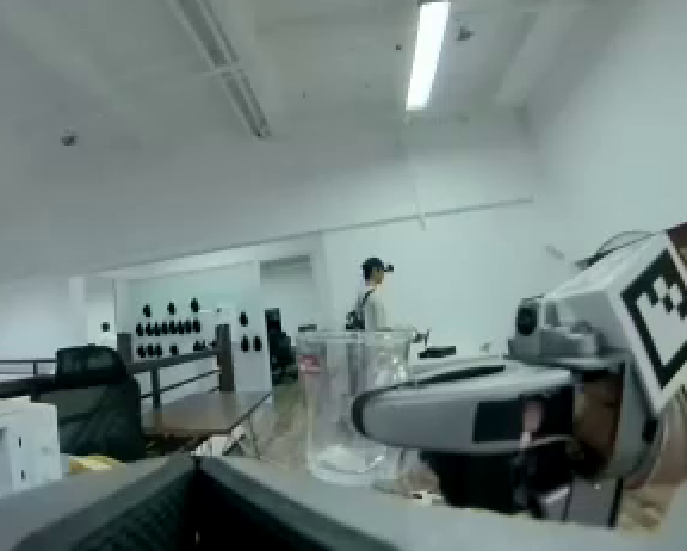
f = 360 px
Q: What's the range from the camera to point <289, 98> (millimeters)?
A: 3575 millimeters
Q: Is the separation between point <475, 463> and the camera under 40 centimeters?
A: yep
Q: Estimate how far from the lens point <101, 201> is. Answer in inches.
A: 142.9 inches
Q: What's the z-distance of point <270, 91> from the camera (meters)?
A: 3.251 meters
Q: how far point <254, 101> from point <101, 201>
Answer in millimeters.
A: 2257 millimeters
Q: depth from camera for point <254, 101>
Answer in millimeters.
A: 3265 millimeters
